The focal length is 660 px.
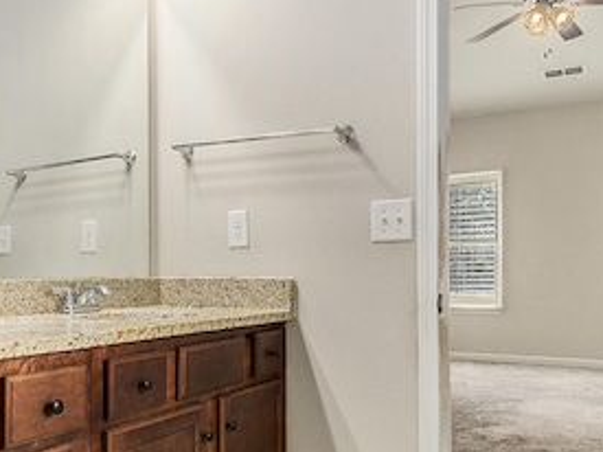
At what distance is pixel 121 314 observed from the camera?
197 centimetres

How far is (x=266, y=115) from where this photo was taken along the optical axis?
2.19 m

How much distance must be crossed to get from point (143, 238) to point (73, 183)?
0.34 m

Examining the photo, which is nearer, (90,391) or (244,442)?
(90,391)

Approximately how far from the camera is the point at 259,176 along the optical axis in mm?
2179

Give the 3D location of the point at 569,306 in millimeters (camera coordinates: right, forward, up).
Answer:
(2657, 6995, -842)

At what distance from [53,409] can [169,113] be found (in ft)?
4.52

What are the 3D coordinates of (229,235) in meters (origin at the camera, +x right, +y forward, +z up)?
(-0.25, 2.21, -0.04)

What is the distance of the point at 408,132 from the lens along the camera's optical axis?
78.0 inches

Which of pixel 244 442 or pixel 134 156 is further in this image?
pixel 134 156

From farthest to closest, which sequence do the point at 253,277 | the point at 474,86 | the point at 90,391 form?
1. the point at 474,86
2. the point at 253,277
3. the point at 90,391

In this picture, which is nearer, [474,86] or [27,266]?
[27,266]

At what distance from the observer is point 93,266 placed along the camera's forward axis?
2115 millimetres

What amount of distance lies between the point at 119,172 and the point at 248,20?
65 centimetres

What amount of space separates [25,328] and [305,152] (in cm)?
102

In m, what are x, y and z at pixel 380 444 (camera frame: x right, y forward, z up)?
(0.23, 1.94, -0.65)

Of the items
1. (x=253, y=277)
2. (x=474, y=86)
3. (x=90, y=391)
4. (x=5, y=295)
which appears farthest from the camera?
(x=474, y=86)

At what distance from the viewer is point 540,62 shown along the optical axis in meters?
5.85

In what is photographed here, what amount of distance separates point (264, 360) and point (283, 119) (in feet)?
2.52

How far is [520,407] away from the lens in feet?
16.1

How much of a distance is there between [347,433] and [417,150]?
0.85m

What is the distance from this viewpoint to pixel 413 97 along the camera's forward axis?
1981 millimetres

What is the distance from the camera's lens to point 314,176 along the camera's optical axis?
6.88 ft
